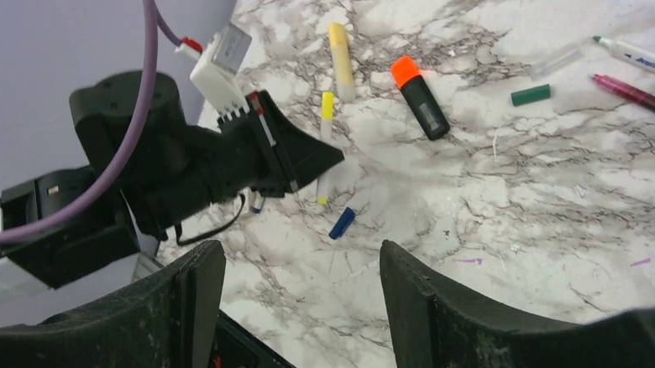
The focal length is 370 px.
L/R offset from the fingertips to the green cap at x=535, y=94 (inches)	8.1 right
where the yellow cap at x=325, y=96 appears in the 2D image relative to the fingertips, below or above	above
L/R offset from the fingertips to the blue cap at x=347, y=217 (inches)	1.8 right
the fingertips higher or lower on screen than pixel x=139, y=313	higher
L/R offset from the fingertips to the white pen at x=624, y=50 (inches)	10.0 right
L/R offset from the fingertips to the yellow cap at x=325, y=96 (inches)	0.8 right
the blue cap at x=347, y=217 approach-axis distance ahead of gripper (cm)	18.0
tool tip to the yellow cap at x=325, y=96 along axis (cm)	33.7
